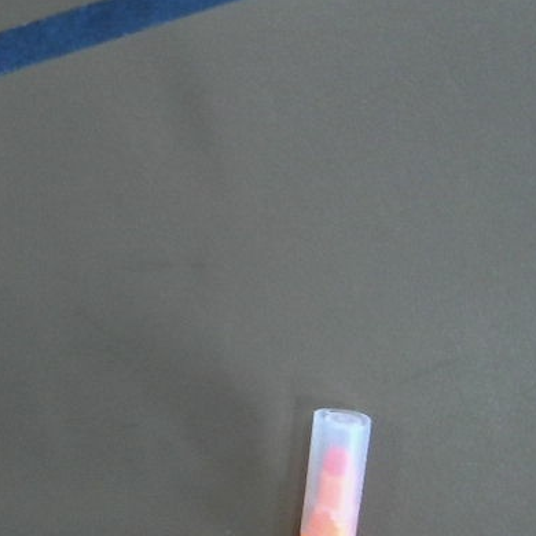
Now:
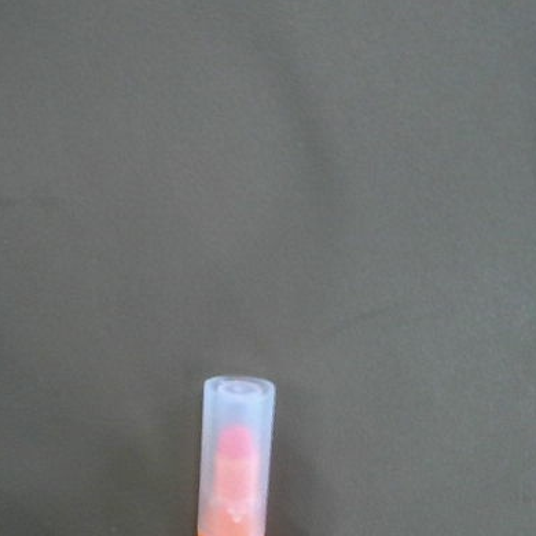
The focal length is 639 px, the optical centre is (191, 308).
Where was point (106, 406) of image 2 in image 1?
[230, 428]
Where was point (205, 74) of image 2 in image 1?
[326, 174]
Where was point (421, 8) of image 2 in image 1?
[494, 131]
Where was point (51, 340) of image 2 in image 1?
[191, 373]
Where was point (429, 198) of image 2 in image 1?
[495, 274]
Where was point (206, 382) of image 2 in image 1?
[315, 412]
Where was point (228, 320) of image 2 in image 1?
[332, 364]
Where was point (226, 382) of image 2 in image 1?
[331, 413]
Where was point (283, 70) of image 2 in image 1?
[387, 173]
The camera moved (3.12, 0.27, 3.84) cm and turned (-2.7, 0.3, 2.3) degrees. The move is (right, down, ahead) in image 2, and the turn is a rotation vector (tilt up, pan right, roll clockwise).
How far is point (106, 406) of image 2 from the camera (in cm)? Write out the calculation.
In image 1: (230, 428)
Lens distortion: small
Corrected for the turn = (230, 428) rotated by (2.7, -0.3, -2.3) degrees = (231, 395)
Parallax in x = 231 − 106 = 125 px
Pixels from centre = 231 − 191 = 40 px
Depth = (focal length × move right − pixels from centre × move ahead) ÷ parallax = (639 × 3.12 − 40 × 3.84) ÷ 125 = (1993.68 − 153.6) ÷ 125 = 1840.08 ÷ 125 = 14.7 cm
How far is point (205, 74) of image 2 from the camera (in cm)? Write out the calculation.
In image 1: (326, 174)
Lens distortion: small
Corrected for the turn = (326, 174) rotated by (2.7, -0.3, -2.3) degrees = (318, 137)
Parallax in x = 318 − 205 = 113 px
Pixels from centre = 318 − 191 = 127 px
Depth = (focal length × move right − pixels from centre × move ahead) ÷ parallax = (639 × 3.12 − 127 × 3.84) ÷ 113 = (1993.68 − 487.68) ÷ 113 = 1506 ÷ 113 = 13.3 cm
